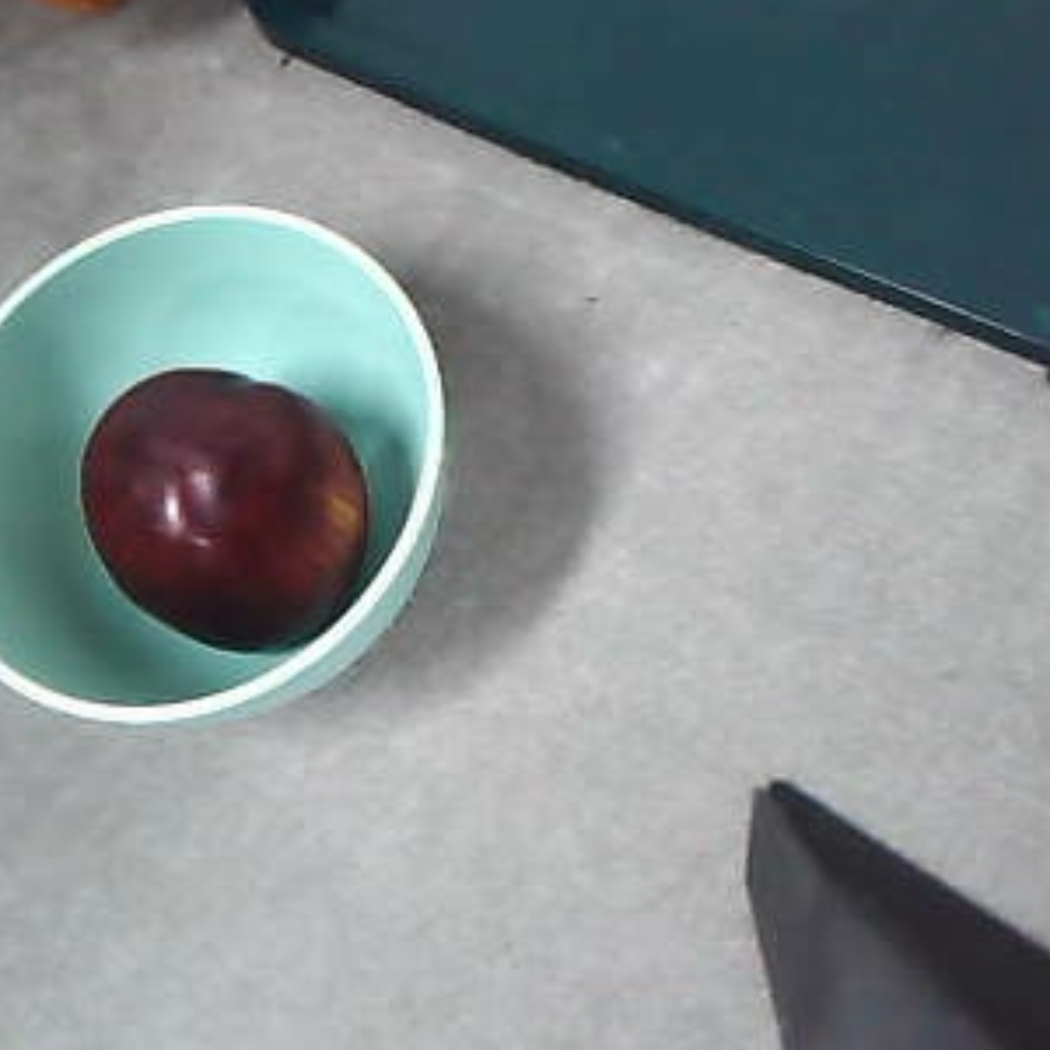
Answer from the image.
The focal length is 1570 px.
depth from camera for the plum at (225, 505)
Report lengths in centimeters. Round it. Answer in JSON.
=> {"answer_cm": 33}
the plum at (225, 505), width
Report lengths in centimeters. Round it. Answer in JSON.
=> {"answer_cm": 6}
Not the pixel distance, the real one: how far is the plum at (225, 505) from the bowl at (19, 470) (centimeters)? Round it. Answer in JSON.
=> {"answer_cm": 6}
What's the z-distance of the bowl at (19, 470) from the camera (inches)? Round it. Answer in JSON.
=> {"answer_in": 14}
